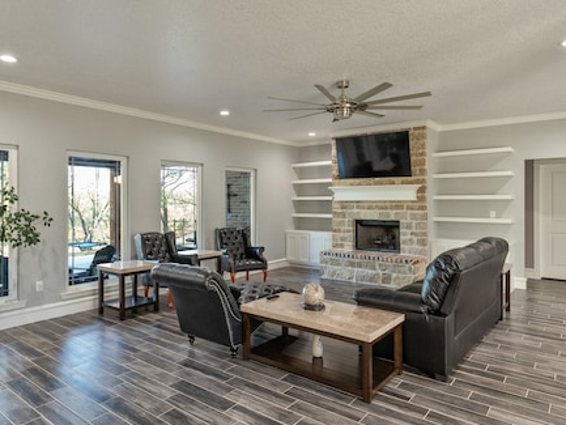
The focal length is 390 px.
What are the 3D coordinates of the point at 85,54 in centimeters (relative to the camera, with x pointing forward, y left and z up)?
(346, 183, 147)

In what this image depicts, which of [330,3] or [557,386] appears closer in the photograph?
[330,3]

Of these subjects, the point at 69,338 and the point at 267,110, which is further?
the point at 267,110

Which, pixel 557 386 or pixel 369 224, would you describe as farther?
pixel 369 224

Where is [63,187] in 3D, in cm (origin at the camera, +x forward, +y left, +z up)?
(490, 285, 33)

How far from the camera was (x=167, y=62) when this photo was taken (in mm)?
3698

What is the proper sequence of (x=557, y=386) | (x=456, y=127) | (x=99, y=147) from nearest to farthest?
(x=557, y=386), (x=99, y=147), (x=456, y=127)

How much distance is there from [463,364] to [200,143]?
506 cm

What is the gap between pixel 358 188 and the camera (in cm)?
750

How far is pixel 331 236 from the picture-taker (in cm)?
831

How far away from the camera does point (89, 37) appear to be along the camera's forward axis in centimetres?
310

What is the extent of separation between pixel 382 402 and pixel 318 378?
515mm

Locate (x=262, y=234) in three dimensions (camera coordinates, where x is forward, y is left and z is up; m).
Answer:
(8.27, 0.46, -0.46)

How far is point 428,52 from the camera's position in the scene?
3648mm

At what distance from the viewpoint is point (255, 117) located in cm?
624

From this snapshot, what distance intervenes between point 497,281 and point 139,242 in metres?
4.61

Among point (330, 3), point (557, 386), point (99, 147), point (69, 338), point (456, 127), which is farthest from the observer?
point (456, 127)

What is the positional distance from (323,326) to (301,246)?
225 inches

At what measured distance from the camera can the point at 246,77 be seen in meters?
4.23

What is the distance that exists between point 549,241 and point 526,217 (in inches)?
21.9

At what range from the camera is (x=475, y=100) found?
5.44 metres

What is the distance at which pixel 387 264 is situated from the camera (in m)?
6.85

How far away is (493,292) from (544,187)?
13.7 feet
